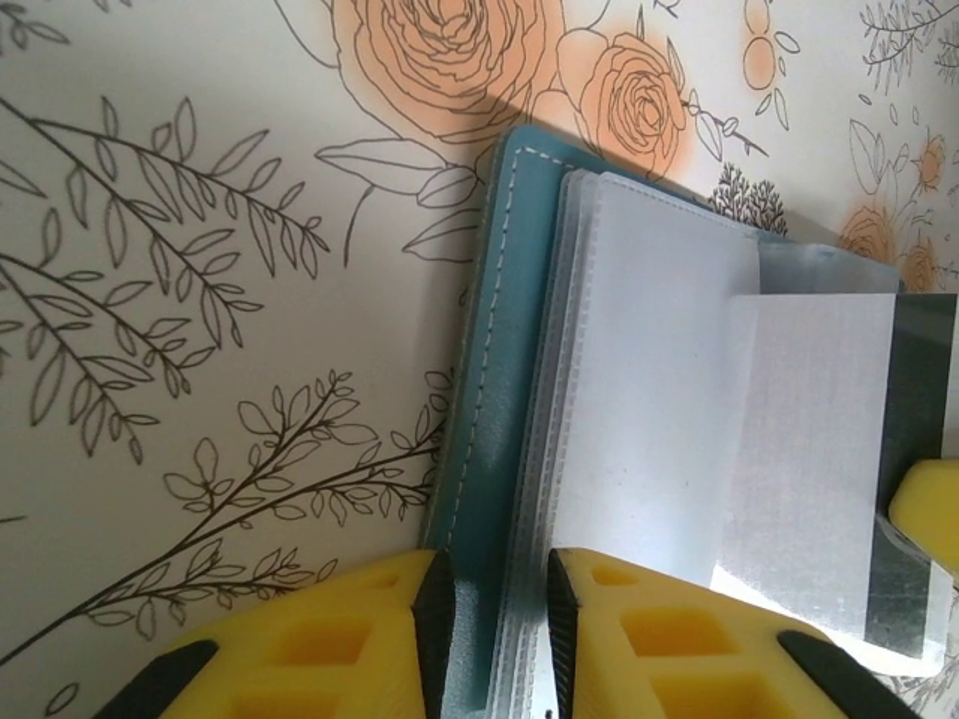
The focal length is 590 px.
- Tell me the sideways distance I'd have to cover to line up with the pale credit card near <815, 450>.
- right 6.6 centimeters
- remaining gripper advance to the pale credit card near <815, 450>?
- approx. 3.0 centimeters
